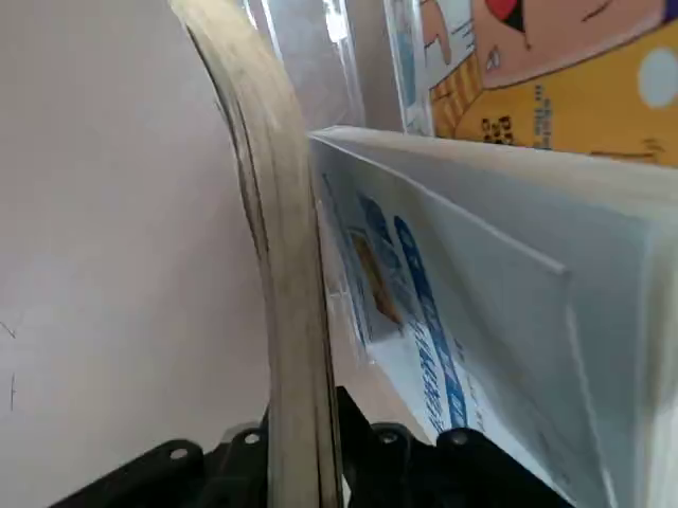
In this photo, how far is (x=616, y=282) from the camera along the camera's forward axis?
0.066m

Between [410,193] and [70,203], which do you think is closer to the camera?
[410,193]

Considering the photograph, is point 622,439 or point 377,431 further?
point 377,431

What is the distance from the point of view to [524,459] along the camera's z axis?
0.123m

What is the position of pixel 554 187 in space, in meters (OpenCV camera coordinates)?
(0.041, -0.013, 0.078)

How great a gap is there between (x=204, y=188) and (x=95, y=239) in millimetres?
108

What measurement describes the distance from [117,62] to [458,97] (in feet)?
0.921

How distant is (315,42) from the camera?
12.63 inches

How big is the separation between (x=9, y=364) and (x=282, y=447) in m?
0.436

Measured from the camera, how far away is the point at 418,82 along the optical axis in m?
0.174

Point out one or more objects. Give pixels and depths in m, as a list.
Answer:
- yellow cartoon cover [551, 85]: 0.109 m
- white-and-blue book [444, 319]: 0.142 m

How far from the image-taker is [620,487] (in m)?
0.084

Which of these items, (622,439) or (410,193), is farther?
(410,193)

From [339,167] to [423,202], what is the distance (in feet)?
0.292

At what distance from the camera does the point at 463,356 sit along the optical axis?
5.56 inches

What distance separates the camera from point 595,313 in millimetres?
72

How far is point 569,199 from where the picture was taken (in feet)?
0.240

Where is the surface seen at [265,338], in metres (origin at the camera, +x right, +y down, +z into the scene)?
(-0.078, 0.085, 0.425)
